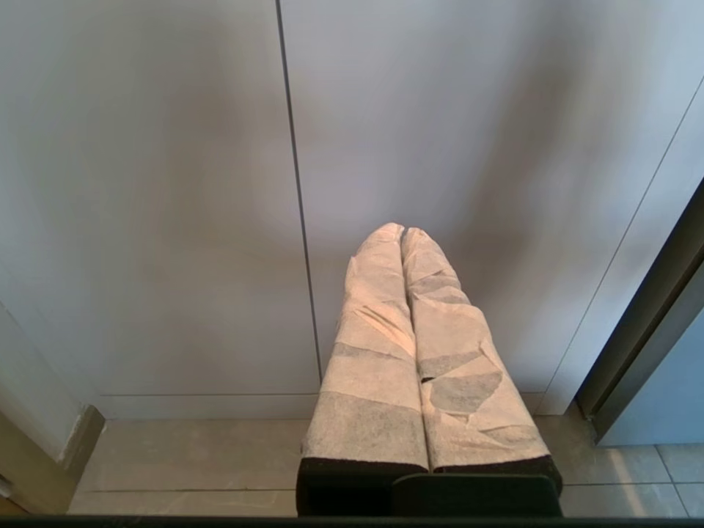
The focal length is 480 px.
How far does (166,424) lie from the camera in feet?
3.154

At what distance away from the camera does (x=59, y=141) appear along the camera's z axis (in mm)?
530

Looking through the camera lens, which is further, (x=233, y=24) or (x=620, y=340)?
(x=620, y=340)

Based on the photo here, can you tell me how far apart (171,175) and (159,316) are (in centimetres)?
26.4

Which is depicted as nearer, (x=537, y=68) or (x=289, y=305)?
(x=537, y=68)

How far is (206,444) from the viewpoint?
0.945m

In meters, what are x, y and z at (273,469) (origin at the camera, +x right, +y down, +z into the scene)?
(-0.153, 0.393, 0.923)

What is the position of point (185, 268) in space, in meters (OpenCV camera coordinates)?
(-0.235, 0.005, 0.677)

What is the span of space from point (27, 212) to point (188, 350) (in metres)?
0.321

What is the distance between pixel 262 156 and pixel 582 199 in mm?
415

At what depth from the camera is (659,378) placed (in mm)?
801

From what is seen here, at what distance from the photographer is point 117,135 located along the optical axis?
1.742 ft

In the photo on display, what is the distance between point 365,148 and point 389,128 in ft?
0.119

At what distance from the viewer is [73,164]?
0.550 meters

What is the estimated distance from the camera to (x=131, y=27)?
458 millimetres

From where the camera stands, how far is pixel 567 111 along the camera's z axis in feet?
1.791

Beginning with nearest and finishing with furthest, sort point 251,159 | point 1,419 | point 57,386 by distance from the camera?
point 251,159
point 1,419
point 57,386

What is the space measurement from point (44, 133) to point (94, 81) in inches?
3.51

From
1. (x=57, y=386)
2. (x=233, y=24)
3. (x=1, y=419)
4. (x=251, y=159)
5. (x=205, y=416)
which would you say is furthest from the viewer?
(x=205, y=416)

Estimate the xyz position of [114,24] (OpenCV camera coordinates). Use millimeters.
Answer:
(-222, -223, 454)

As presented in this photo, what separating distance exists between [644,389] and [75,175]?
91.8 cm

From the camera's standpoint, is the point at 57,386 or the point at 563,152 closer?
the point at 563,152

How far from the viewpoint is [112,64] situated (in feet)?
1.572
